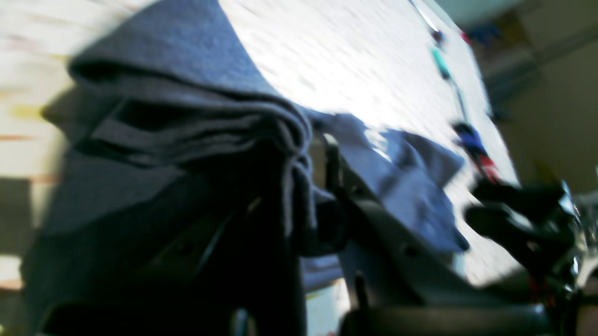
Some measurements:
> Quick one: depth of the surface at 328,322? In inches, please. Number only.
7.4
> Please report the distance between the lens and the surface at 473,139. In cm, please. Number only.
51.7
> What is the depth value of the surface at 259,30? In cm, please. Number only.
27.1
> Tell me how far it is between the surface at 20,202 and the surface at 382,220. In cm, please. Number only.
18.0
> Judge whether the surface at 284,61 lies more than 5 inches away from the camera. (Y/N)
Y.
